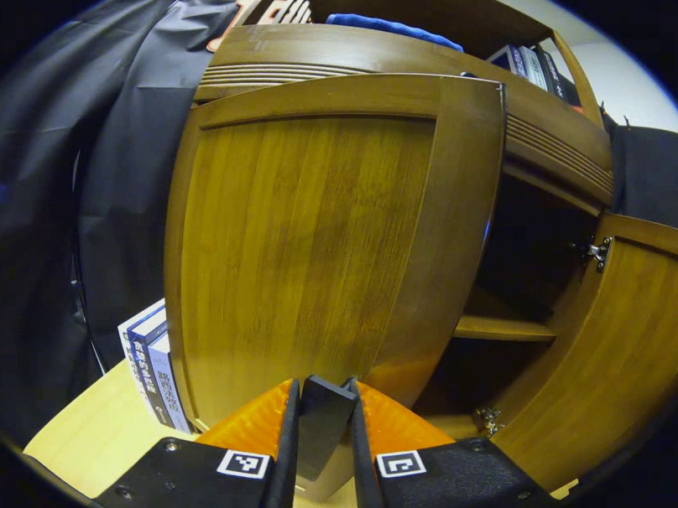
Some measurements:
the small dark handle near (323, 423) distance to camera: 4.5 inches.
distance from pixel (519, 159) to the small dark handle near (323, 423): 12.2 inches.
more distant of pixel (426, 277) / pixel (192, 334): Pixel (192, 334).
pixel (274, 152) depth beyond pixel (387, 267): 1.0 inches.
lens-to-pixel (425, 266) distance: 4.9 inches.
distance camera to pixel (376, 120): 4.9 inches.
